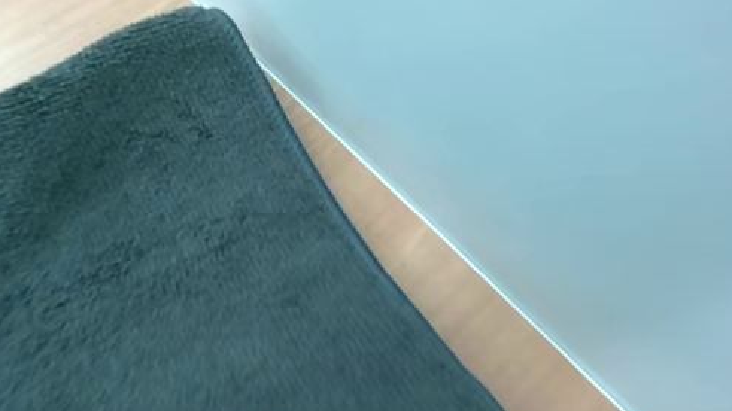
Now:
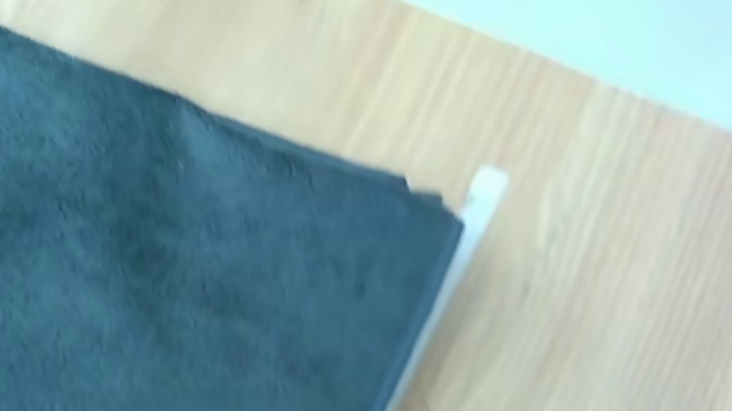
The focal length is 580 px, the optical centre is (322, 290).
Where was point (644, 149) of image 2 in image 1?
out of view
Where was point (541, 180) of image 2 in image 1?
out of view
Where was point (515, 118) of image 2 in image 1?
out of view
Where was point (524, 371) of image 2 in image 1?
out of view
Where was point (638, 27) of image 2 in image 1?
out of view
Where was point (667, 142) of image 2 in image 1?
out of view
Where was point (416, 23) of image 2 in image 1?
out of view
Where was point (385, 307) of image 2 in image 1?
out of view
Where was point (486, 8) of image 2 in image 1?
out of view
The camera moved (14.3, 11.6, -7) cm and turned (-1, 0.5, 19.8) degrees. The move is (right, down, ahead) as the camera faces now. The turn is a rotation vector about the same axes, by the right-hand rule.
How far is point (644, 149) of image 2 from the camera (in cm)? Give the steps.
Match in image 1: out of view, so can't triangulate
Estimated depth ≈ 22.5 cm
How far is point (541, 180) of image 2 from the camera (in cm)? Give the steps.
Match in image 1: out of view, so can't triangulate
Estimated depth ≈ 22.4 cm
